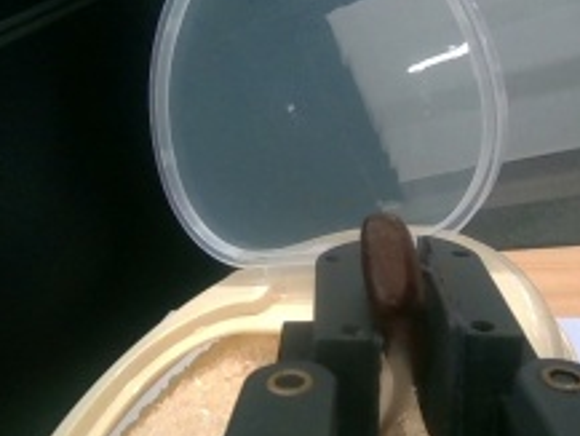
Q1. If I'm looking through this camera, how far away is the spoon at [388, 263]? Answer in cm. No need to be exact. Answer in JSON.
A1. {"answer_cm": 9}

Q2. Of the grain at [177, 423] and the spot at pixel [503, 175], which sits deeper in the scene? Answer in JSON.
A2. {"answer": "spot at pixel [503, 175]"}

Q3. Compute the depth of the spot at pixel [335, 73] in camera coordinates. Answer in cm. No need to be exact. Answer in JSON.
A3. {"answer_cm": 20}

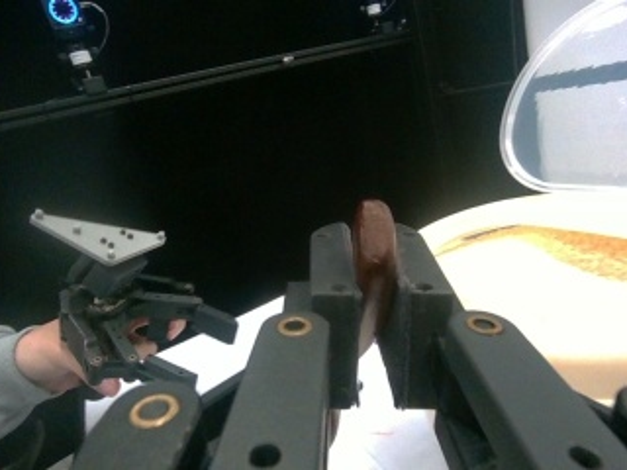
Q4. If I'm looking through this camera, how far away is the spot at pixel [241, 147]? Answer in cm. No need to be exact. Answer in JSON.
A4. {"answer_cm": 121}

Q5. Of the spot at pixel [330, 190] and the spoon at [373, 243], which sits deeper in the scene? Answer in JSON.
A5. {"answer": "spot at pixel [330, 190]"}

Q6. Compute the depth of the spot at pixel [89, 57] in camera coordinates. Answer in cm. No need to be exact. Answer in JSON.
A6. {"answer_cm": 99}

